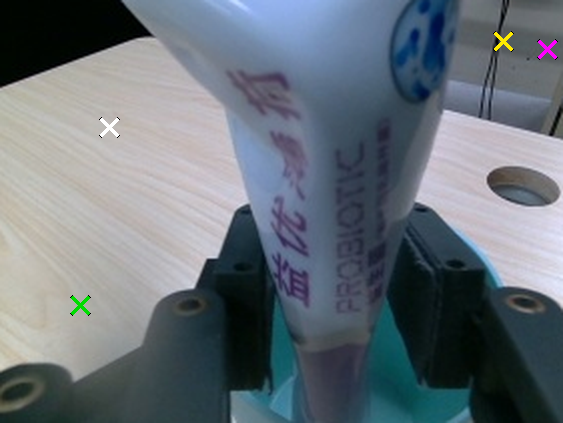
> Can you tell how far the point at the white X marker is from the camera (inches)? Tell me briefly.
17.0 inches or so.
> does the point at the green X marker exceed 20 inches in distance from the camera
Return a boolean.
False
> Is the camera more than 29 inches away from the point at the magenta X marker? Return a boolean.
True
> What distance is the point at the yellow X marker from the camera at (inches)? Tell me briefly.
48.5 inches from the camera.
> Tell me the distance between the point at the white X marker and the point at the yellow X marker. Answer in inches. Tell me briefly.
I get 47.7 inches.
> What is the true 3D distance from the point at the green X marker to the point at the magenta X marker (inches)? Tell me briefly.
Roughly 53.4 inches in a straight line.
